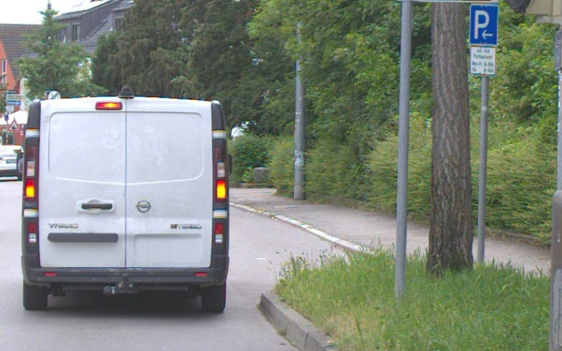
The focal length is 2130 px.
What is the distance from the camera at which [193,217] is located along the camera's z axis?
18.2m

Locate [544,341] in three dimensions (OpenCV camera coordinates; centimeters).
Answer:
(167, 104, 1350)

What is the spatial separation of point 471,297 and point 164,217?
3238 mm

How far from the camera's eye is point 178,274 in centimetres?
1822

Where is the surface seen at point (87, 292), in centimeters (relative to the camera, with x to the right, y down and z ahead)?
(-167, 100, 1830)

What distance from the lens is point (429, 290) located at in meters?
17.0

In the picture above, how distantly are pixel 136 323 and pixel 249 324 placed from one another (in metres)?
1.01

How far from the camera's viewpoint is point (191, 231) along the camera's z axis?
59.9ft

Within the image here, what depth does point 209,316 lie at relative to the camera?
1958 centimetres

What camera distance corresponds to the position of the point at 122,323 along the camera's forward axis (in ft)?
61.0

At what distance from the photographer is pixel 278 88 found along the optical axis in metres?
73.3

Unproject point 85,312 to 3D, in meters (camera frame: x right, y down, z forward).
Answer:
(-1.79, 1.25, 19.46)

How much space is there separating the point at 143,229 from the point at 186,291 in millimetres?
652

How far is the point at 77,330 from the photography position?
58.4ft

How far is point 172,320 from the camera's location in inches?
742
